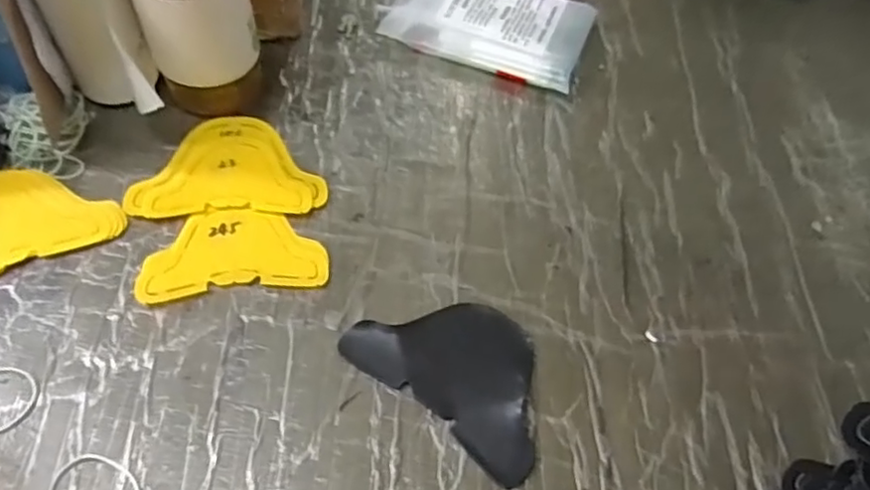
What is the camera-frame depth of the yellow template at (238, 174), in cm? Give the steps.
Opposite edges: (123, 195), (328, 188)
Actual size across the line of sight ≈ 15.9 cm
Apparent size = √((328 − 123)² + (195 − 188)²) = 205 px
Focal length ≈ 640 px
Distance from the camera = focal length × actual size / apparent size = 640 × 15.9 / 205 = 49.6 cm
